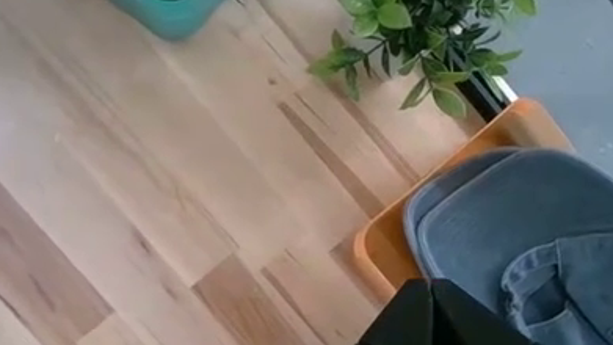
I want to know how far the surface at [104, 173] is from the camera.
379 millimetres
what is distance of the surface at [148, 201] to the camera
379 millimetres
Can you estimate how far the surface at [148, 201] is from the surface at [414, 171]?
205 millimetres
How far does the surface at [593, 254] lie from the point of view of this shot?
345 millimetres
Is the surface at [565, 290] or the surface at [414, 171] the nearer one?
the surface at [565, 290]
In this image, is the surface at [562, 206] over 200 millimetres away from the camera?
yes
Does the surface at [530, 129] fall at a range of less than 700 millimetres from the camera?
yes
